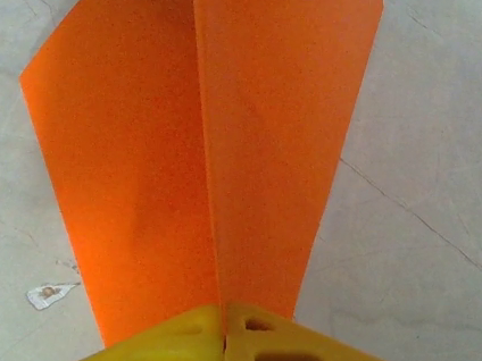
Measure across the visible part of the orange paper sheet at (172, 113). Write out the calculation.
Actual size ≈ 10.1 cm
Edge pixels: (35, 127), (356, 95)
Size in the image = √((356 − 35)² + (127 − 95)²) = 323 px
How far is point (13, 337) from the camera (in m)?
0.099
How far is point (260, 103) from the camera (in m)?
0.102
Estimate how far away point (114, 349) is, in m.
0.073
